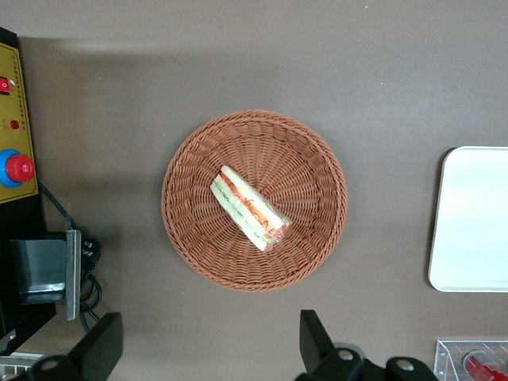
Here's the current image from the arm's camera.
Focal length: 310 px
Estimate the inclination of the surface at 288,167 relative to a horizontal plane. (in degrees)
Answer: 6
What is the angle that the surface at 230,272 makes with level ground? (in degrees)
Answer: 55
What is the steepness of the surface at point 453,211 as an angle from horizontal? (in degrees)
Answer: 2
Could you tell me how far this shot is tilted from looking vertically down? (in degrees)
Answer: 10
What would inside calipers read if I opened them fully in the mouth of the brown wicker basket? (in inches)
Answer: 10.8
